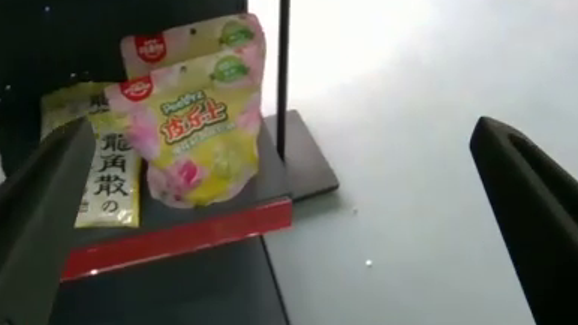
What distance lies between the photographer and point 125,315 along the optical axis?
0.952m

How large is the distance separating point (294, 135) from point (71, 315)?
2.410 ft

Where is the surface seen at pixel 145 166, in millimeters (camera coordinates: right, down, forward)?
(-200, 7, 673)

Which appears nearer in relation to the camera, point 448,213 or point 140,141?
point 140,141

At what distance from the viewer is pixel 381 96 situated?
5.062 feet

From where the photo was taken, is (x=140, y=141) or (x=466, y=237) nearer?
(x=140, y=141)

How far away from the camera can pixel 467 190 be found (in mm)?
1364

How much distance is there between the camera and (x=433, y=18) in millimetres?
1781

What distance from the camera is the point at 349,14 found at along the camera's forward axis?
1.754 meters

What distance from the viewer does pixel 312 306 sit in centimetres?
113.2

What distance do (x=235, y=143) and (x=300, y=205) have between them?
688 mm

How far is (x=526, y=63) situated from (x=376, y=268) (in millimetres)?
957

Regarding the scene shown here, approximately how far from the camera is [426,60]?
1655 mm

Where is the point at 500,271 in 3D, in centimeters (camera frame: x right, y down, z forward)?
(50.5, 26.3, 123.4)

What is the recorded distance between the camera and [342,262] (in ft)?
3.947

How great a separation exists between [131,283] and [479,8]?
154.9 centimetres

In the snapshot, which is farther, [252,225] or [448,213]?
[448,213]

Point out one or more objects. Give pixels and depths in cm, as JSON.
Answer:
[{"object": "pale floor", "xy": [484, 17], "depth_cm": 181.1}, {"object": "green-and-pink pack", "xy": [189, 107], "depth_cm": 55.5}]
